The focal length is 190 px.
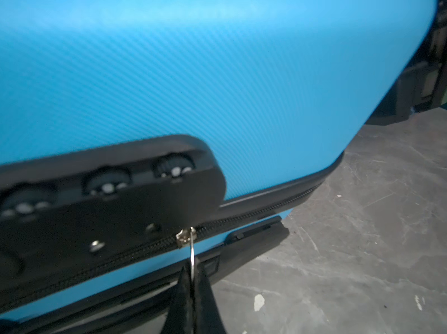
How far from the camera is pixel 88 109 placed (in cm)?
4.2

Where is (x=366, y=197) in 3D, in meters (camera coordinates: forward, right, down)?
(0.284, 0.188, 0.039)

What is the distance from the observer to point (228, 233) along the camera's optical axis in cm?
11.4

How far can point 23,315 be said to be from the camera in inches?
3.21

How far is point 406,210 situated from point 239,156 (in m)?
0.308

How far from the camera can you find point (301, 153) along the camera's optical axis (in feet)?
0.300

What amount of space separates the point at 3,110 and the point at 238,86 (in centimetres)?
5.7

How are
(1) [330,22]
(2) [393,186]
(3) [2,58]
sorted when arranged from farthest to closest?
(2) [393,186] → (1) [330,22] → (3) [2,58]

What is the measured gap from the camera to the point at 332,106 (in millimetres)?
80

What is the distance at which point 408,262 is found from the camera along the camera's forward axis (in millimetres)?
229

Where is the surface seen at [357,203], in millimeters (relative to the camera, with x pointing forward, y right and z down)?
(275, 171, 45)

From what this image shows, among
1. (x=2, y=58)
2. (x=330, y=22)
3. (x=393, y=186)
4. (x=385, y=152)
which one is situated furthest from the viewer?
(x=385, y=152)

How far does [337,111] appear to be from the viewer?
83mm

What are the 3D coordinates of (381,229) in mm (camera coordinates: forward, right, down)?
(251, 182, 69)

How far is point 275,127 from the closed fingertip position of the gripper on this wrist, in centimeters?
7.6

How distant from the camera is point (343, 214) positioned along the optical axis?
25.7cm

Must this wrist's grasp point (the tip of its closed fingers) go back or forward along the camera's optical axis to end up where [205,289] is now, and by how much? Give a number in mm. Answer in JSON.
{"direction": "back", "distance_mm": 20}

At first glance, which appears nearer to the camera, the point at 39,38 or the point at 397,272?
the point at 39,38

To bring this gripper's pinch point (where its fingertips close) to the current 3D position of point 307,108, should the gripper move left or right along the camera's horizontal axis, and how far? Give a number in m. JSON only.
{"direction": "right", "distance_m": 0.045}

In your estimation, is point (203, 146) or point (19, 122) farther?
point (203, 146)

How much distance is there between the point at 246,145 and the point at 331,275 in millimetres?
193

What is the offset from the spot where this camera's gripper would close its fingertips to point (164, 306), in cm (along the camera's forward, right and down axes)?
(1.9, -2.1, 2.9)

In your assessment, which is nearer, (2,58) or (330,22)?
(2,58)

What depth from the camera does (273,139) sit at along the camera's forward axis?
3.04 inches

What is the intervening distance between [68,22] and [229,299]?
19.6 cm

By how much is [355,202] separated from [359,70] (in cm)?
24.8

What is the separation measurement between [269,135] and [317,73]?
2.3cm
